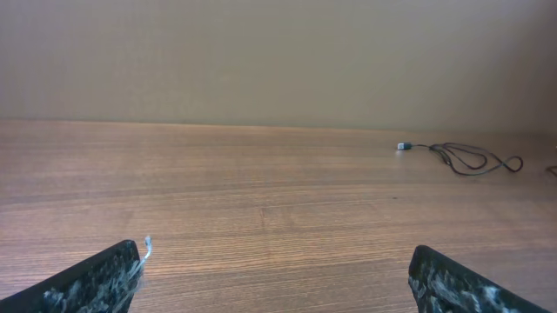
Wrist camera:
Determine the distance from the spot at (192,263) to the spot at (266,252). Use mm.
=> It's about 81 millimeters.
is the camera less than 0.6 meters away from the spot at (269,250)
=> Yes.
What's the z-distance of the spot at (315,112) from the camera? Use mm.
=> The spot at (315,112) sits about 663 millimeters away.
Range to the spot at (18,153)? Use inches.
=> Maybe 17.1 inches.
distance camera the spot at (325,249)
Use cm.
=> Its depth is about 33.7 centimeters.
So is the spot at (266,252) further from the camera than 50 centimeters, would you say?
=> No.
